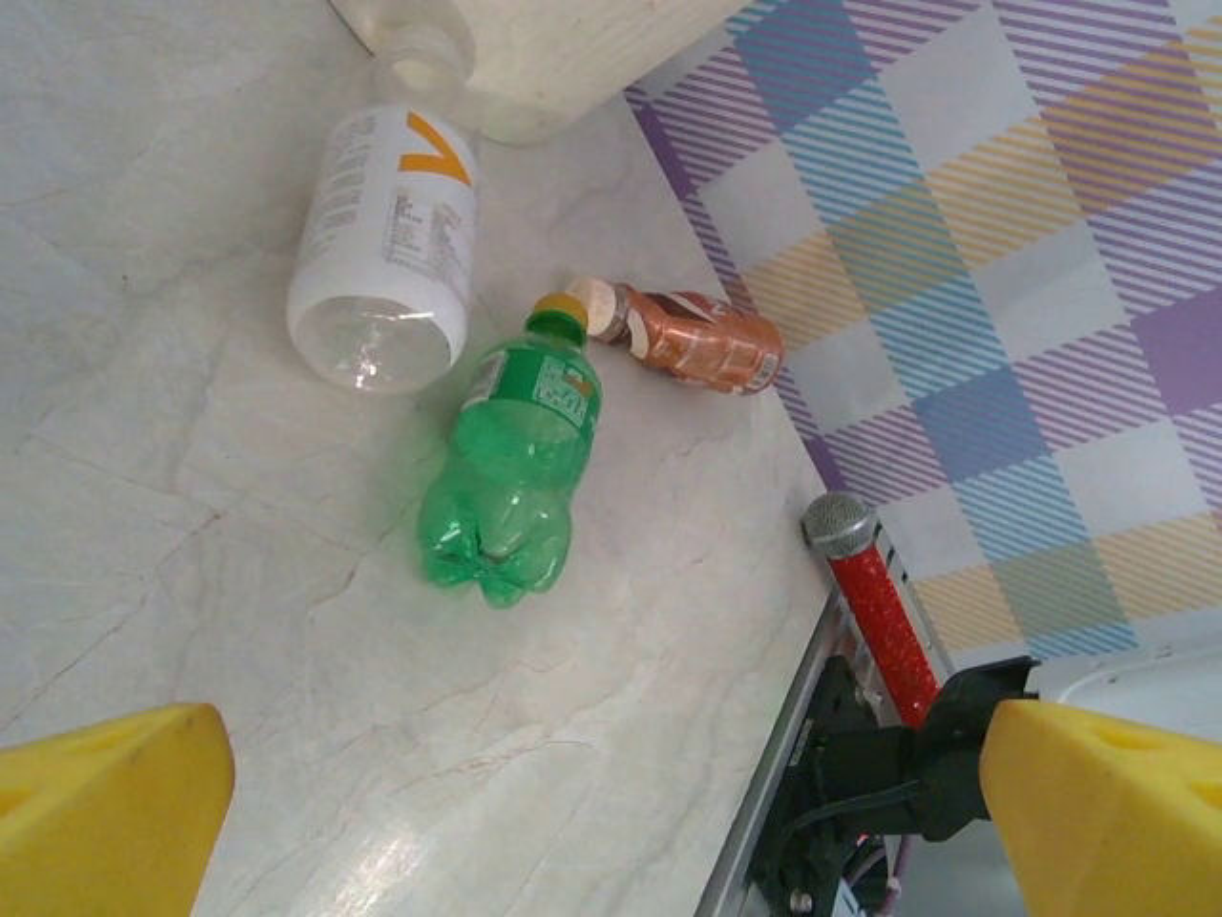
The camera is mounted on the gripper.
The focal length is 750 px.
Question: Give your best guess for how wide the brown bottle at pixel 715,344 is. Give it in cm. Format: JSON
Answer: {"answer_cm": 4.9}

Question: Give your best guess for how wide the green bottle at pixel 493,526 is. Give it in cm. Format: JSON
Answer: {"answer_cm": 5.8}

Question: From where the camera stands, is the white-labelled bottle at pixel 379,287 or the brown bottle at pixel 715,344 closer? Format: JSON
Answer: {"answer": "white-labelled bottle"}

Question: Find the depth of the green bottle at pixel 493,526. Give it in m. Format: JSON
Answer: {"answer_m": 0.280}

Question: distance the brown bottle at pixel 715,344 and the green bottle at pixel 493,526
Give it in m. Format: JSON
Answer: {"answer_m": 0.241}

